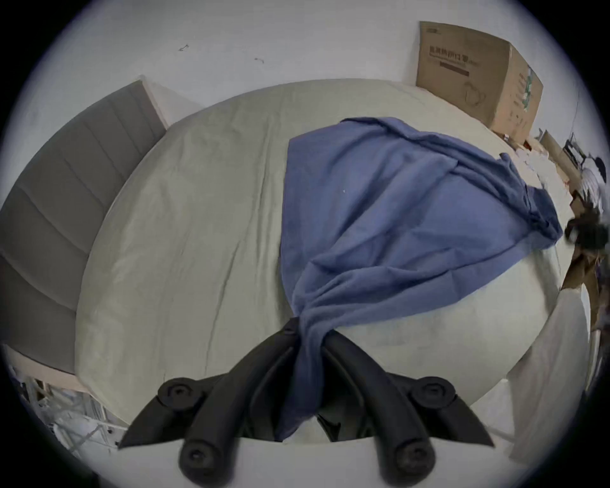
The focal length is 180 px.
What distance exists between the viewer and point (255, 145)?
335mm

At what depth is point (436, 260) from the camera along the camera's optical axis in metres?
0.168

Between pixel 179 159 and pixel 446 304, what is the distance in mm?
637

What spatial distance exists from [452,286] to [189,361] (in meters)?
0.296

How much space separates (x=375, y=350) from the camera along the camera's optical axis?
13.9 cm

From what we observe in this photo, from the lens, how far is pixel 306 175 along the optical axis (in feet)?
0.830

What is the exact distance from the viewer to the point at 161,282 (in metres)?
0.198

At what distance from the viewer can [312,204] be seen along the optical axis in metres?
0.225

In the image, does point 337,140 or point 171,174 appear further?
point 171,174

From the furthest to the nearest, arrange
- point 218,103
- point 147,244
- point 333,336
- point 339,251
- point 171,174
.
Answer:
point 218,103 → point 171,174 → point 147,244 → point 339,251 → point 333,336

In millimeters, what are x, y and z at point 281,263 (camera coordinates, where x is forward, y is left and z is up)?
(187, 25, -20)

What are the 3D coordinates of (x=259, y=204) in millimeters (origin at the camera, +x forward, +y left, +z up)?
(239, 62, 55)

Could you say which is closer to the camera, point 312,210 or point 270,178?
point 312,210

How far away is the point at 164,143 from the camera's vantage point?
1.884 feet

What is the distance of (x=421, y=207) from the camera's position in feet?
0.671

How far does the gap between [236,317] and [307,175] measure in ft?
0.688

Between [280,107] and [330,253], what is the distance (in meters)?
0.550

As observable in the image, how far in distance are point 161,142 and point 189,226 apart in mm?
778

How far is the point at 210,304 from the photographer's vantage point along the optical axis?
0.578ft

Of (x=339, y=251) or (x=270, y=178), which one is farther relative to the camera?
(x=270, y=178)

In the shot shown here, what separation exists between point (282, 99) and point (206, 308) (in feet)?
2.333

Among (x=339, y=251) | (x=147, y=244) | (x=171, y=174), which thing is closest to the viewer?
(x=339, y=251)

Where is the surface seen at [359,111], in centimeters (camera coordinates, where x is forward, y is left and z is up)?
(38.8, -14.6, 36.1)
